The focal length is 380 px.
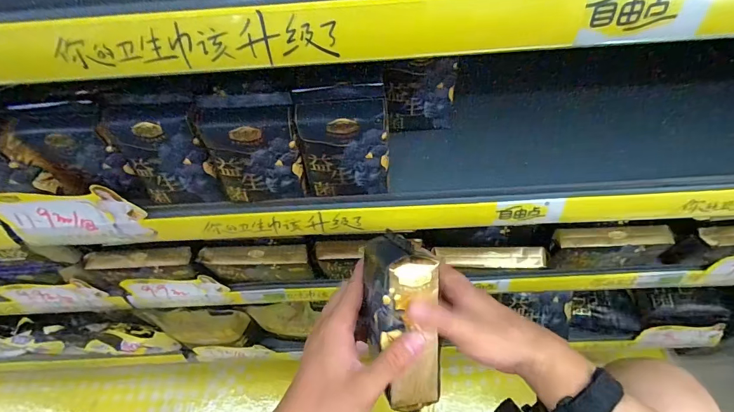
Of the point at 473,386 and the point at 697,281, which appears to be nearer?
the point at 697,281

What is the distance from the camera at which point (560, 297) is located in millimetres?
780

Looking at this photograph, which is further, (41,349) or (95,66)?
(41,349)

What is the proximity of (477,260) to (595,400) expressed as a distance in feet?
0.96

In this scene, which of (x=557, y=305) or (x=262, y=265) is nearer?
(x=262, y=265)

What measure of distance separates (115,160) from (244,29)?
0.25 metres

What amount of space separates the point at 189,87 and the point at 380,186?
0.712 ft

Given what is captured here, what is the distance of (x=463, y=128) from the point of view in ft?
1.64

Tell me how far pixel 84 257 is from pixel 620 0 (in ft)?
2.38

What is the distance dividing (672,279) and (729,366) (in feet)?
1.55

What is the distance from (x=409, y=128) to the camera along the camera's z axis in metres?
0.48

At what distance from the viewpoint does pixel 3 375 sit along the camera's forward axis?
90.3 cm

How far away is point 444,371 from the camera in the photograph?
3.117ft

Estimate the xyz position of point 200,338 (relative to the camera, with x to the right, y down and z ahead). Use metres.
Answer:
(-0.333, 0.266, 0.761)

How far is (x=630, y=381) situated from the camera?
0.35 meters

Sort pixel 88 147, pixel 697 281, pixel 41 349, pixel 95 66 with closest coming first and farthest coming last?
1. pixel 95 66
2. pixel 88 147
3. pixel 697 281
4. pixel 41 349

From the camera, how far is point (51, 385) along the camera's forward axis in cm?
93.7

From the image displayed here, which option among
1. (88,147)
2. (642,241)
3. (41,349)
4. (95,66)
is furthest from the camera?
(41,349)

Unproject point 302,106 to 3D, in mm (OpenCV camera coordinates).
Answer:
(-61, -95, 363)

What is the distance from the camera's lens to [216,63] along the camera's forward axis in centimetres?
26.9

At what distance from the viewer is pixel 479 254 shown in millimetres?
568

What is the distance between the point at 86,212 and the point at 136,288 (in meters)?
0.23

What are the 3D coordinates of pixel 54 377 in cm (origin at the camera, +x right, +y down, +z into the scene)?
(-77.5, 42.5, 94.2)
